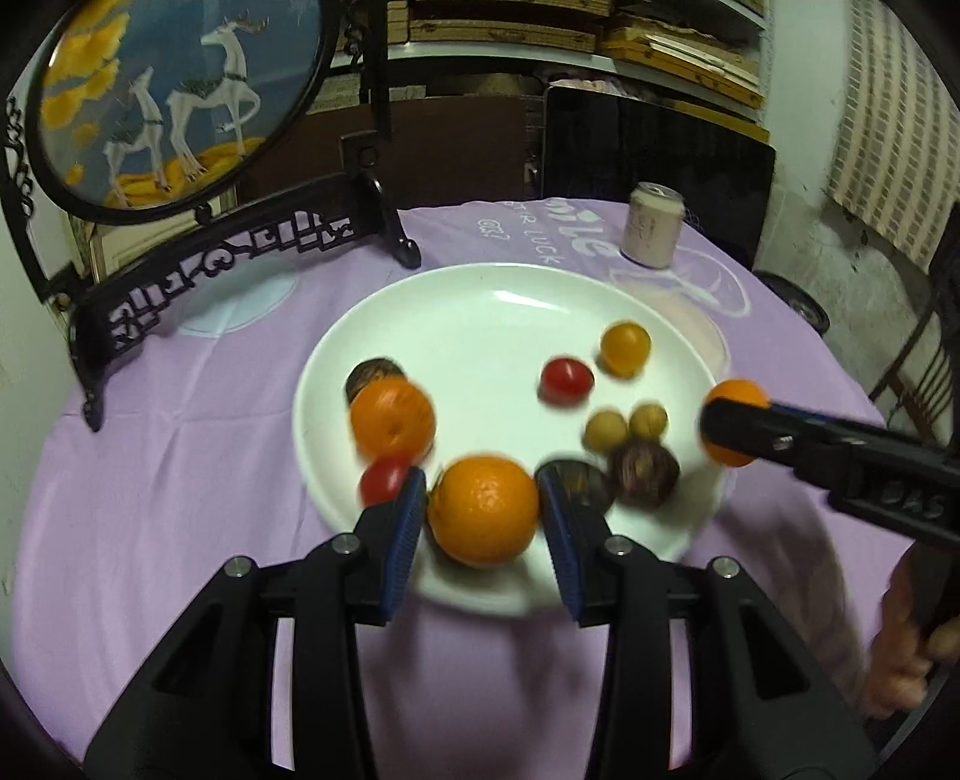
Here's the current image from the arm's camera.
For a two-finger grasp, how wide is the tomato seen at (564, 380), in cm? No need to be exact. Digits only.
3

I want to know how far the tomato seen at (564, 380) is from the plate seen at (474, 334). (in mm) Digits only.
88

